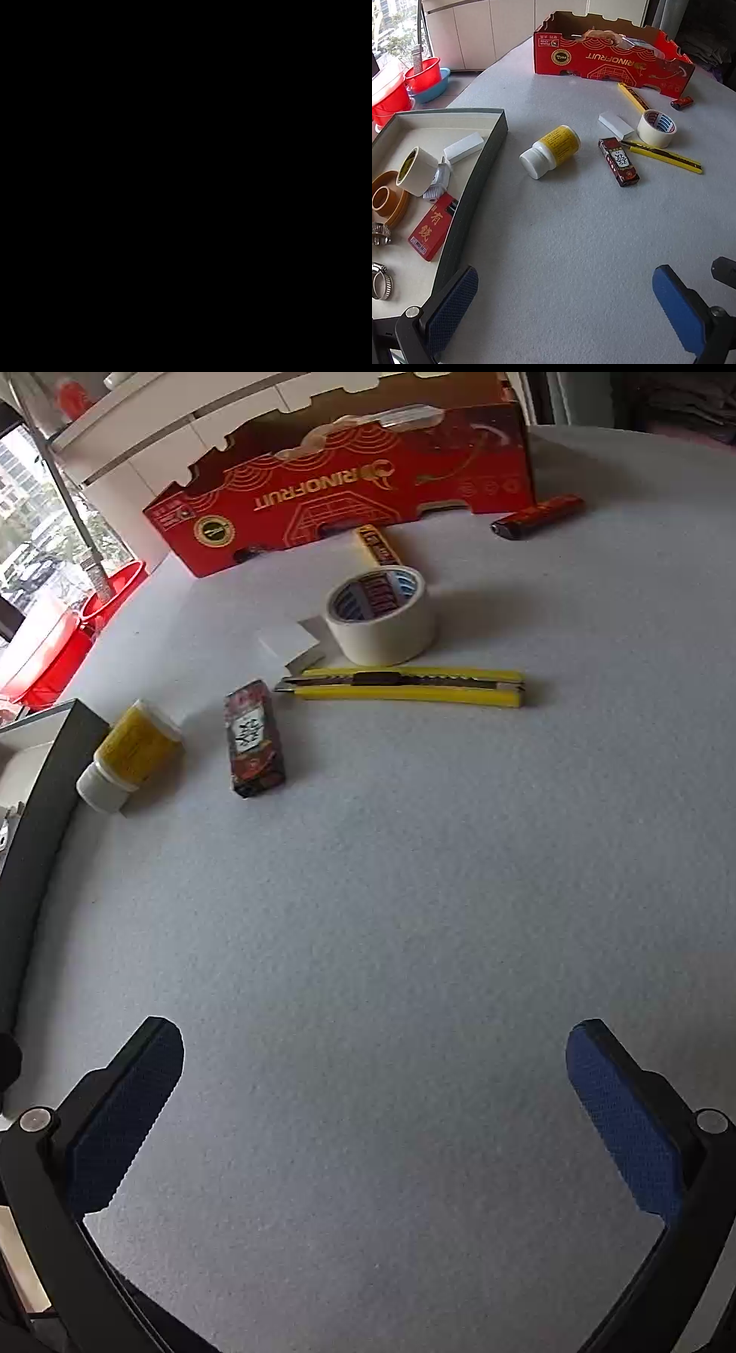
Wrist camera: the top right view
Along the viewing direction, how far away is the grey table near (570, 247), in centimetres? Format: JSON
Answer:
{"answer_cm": 19.5}
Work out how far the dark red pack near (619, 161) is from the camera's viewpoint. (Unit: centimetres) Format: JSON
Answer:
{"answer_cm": 23.1}
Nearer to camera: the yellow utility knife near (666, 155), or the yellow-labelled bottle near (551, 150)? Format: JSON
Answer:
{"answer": "yellow-labelled bottle"}
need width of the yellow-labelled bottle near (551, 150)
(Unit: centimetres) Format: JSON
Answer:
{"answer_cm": 3.6}
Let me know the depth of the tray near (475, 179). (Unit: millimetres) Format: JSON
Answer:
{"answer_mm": 190}
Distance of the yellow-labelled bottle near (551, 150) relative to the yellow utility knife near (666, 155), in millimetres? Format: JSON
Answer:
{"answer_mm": 153}
